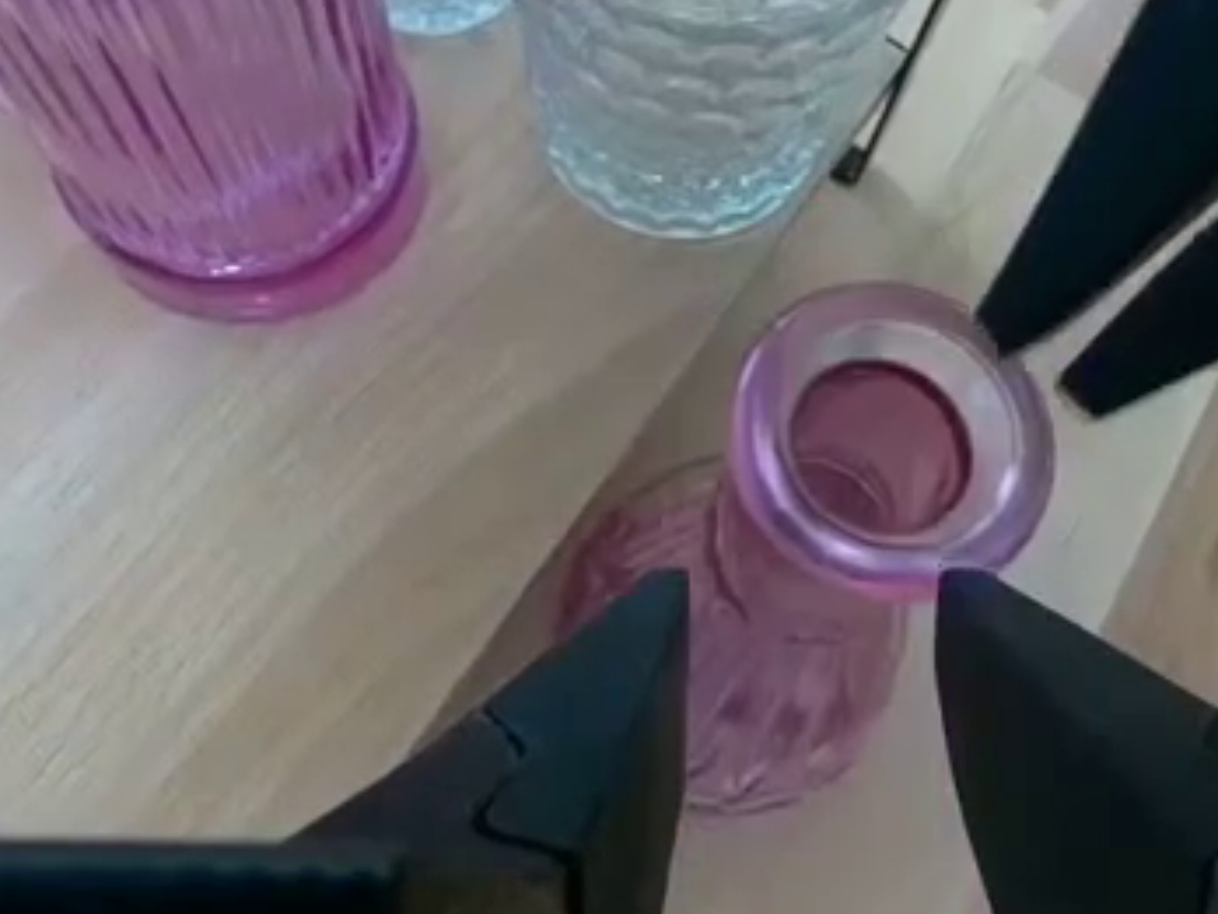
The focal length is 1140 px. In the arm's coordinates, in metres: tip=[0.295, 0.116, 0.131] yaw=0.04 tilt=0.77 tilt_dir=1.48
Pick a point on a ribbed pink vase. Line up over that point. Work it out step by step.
Ribbed pink vase: pixel (876, 485)
Where the gripper would land: (716, 755)
Gap right in the picture ≈ 0.007 m
Gap up in the picture ≈ 0.016 m
Picture right, in the arm's axes = (cos(yaw), sin(yaw)) = (cos(0.04), sin(0.04)) = (0.999, 0.040)
Picture up, in the arm's axes = (-sin(yaw), cos(yaw)) = (-0.040, 0.999)
Move = gap right · picture right + gap up · picture up = 0.007 · (0.999, 0.040) + 0.016 · (-0.040, 0.999) = (0.006, 0.016) m
New position = tip + move = (0.295, 0.116) + (0.006, 0.016) = (0.301, 0.132) m
Length of the move = √(0.006² + 0.016²) = 0.017 m
Lined up before the move (within 0.02 m)? 0.017 < 0.02, so yes
